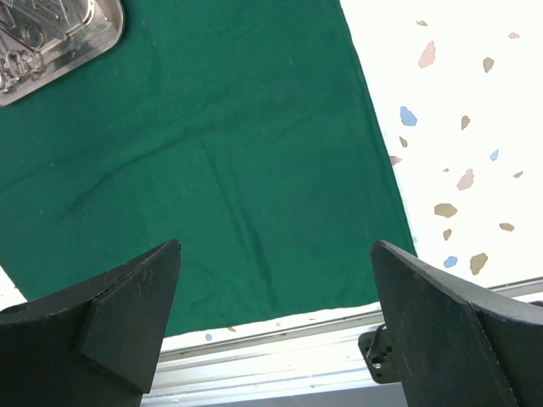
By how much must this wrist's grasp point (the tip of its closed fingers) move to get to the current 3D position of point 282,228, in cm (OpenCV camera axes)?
(0.6, 0.4, 23.0)

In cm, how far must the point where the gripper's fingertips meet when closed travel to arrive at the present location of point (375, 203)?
21.8

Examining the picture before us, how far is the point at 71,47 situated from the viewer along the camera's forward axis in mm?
371

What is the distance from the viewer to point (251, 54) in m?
0.323

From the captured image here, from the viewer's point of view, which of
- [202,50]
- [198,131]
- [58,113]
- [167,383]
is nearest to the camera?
[202,50]

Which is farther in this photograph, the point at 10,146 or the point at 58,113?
the point at 10,146

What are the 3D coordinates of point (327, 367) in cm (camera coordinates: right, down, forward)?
(6.4, 20.6, 43.0)

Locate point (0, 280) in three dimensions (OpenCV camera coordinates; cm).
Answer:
(-46.8, 12.1, 55.6)

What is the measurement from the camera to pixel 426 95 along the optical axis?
0.297 meters

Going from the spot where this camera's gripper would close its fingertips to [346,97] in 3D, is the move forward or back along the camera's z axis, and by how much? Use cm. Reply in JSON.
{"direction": "forward", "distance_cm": 16.5}

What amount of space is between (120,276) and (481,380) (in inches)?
3.80

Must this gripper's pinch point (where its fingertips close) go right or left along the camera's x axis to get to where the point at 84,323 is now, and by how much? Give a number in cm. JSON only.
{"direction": "left", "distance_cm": 4.3}

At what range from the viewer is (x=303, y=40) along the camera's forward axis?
0.308m

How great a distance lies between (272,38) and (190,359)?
444mm

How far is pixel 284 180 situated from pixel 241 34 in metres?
0.149

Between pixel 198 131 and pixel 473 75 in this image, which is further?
pixel 198 131

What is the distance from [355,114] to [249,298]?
0.834 feet

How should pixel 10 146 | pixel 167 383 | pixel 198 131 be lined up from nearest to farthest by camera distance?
1. pixel 198 131
2. pixel 10 146
3. pixel 167 383

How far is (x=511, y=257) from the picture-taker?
12.78 inches

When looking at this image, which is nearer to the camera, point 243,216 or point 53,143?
point 243,216

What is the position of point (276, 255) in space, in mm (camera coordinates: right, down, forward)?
(-3, 55, 393)

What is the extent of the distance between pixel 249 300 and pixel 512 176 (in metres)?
0.316

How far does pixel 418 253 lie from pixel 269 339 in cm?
22.4

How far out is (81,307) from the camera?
76 millimetres

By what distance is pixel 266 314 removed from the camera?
1.393 ft

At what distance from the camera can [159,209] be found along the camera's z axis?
0.415 m

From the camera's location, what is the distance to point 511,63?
27.3 cm
